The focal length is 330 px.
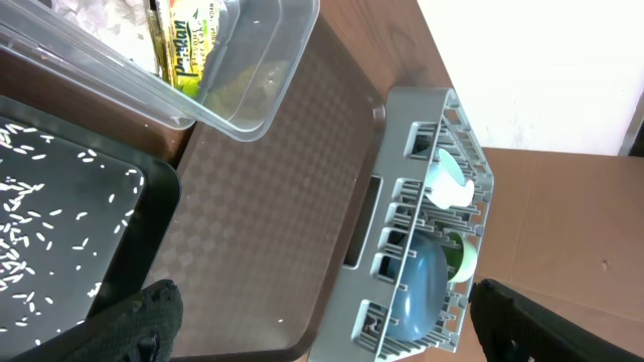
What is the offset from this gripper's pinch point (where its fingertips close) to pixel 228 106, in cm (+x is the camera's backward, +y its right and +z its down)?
(-16.0, -7.3, -9.3)

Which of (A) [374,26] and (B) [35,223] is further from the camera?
(A) [374,26]

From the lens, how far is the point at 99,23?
0.203m

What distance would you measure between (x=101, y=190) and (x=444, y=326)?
2.694 ft

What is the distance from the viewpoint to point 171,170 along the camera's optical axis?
9.44 inches

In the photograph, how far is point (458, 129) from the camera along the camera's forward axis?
1.995ft

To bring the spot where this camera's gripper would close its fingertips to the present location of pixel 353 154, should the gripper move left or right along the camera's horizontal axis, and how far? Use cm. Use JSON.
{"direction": "right", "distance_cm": 4.6}

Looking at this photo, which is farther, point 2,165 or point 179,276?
point 179,276

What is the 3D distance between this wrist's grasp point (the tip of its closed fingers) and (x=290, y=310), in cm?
37.0

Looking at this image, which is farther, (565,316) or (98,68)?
(565,316)

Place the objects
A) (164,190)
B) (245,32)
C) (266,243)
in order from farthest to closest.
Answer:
(266,243), (245,32), (164,190)

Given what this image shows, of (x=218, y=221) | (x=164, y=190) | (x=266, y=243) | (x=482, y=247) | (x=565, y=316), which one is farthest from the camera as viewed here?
(x=482, y=247)

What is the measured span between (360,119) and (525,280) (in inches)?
28.51

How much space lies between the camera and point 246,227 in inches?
14.02

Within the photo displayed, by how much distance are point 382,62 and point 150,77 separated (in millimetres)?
439

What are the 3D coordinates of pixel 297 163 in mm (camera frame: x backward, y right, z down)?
(-406, -33, -23)

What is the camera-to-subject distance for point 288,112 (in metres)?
0.381

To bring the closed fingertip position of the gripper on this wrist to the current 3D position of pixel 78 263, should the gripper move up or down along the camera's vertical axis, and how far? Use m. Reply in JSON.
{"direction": "down", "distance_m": 0.026}

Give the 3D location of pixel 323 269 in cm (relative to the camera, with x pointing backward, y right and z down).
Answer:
(-48.2, -0.1, 13.0)

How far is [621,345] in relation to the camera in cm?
74.7

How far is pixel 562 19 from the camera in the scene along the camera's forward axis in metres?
0.545

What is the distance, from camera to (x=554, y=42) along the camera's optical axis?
59.4cm

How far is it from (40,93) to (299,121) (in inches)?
9.58

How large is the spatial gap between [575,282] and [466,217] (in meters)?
0.335

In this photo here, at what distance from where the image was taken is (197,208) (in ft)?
1.005

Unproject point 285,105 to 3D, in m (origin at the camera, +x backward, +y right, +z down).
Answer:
(-0.375, -0.045, -0.088)

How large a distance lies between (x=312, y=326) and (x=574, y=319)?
2.400 ft
